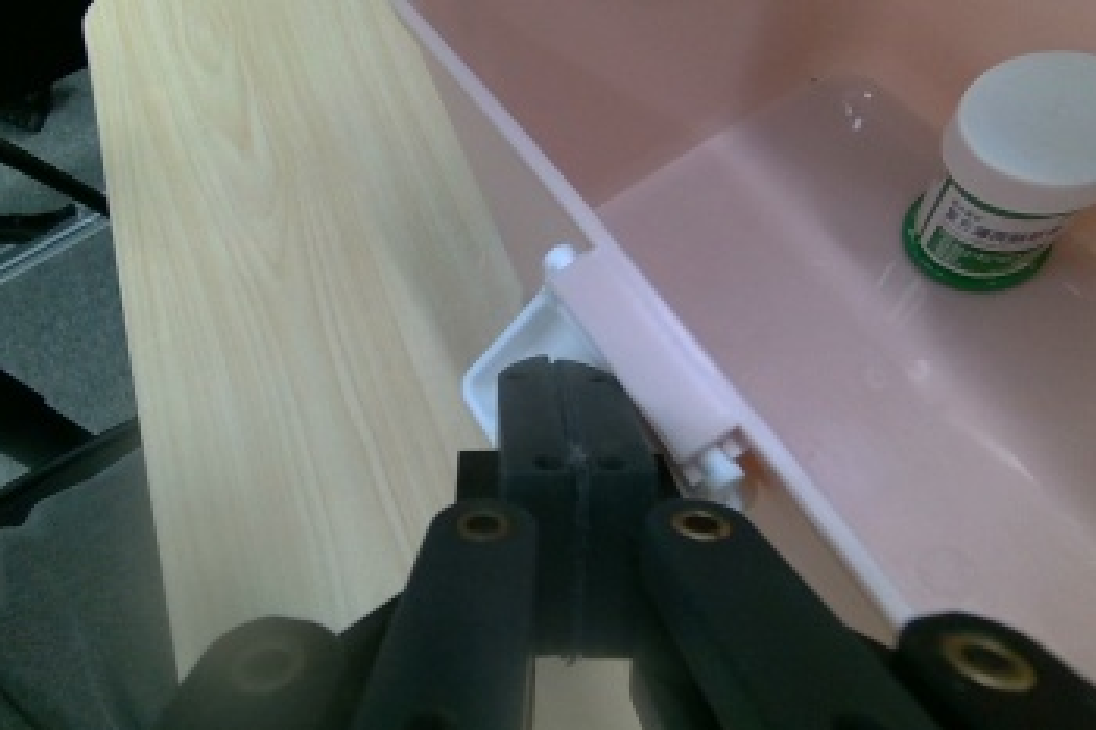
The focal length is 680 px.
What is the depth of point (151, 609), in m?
0.296
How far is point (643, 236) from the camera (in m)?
0.239
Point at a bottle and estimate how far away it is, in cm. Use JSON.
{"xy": [1050, 133], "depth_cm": 16.0}
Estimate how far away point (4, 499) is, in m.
0.441
